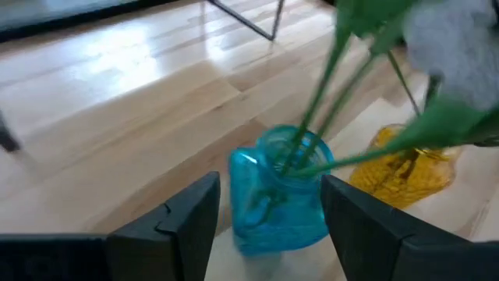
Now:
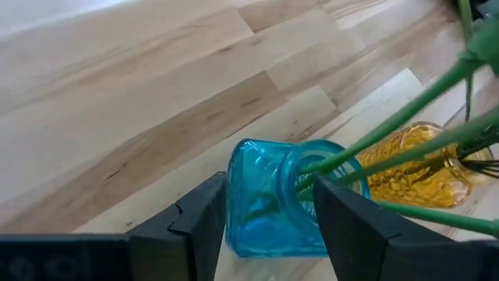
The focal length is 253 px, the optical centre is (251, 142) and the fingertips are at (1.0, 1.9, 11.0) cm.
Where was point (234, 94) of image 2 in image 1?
[229, 139]
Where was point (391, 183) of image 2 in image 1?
[386, 185]
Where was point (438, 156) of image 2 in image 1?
[410, 147]
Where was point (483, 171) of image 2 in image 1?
[449, 145]
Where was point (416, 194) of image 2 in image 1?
[415, 188]
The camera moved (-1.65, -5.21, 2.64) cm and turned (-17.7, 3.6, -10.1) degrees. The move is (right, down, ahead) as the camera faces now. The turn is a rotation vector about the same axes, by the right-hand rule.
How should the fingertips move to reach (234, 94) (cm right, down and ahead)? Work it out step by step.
Same point in image 1: (229, 139)
Lens distortion: small
With the camera's turn undone = (229, 139) rotated by (17.7, -3.6, 10.1) degrees = (219, 52)
Shift in y = 52 - 94 = -42 px
Pixels from centre = 52 - 142 = -90 px
Depth = (focal length * move down - pixels from centre * move ahead) / shift = (253 * (-5.21) - (-90) * 2.64) / (-42) = (-1318.13 - (-237.6)) / (-42) = -1080.53 / (-42) = 25.7 cm
Right of the camera = (x - centre x) * depth / focal length = (234 - 251) * 25.7 / 253 = -1.7 cm
Down from the camera = (y - centre y) * depth / focal length = (94 - 142) * 25.7 / 253 = -4.9 cm
Offset = (right, down, depth) - fingertips = (-1.7, -4.9, 25.7) - (1.0, 1.9, 11.0) = (-2.7, -6.8, 14.7) cm
Would the fingertips close on that exact spot? no
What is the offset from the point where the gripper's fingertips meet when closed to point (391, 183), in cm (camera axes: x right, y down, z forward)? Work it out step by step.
Same point in image 1: (386, 185)
Lens distortion: small
With the camera's turn undone = (386, 185) rotated by (17.7, -3.6, 10.1) degrees = (362, 127)
Shift in y = 127 - 183 = -56 px
Pixels from centre = 127 - 142 = -15 px
Depth = (focal length * move down - pixels from centre * move ahead) / shift = (253 * (-5.21) - (-15) * 2.64) / (-56) = (-1318.13 - (-39.6)) / (-56) = -1278.53 / (-56) = 22.8 cm
Right of the camera = (x - centre x) * depth / focal length = (391 - 251) * 22.8 / 253 = 12.6 cm
Down from the camera = (y - centre y) * depth / focal length = (183 - 142) * 22.8 / 253 = 3.7 cm
Offset = (right, down, depth) - fingertips = (12.6, 3.7, 22.8) - (1.0, 1.9, 11.0) = (11.6, 1.8, 11.8) cm
Would the fingertips close on that exact spot? no
